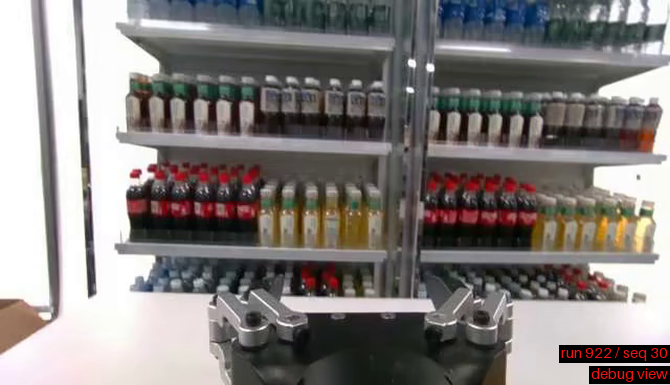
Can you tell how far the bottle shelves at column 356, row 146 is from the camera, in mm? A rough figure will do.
1118 millimetres.
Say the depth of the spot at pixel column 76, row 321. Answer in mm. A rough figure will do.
502 millimetres.
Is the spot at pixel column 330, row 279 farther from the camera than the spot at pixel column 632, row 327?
Yep.
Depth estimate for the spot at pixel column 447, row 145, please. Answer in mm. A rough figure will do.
1142 millimetres.
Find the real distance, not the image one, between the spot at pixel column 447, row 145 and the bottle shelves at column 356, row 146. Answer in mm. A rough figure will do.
304 millimetres.
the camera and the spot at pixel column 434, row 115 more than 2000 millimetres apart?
Nope.
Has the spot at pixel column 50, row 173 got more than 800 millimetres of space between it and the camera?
Yep.
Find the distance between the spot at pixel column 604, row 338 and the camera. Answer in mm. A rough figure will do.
526 millimetres.
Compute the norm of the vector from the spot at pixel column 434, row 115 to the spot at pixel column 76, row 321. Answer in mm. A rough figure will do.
1069 millimetres.
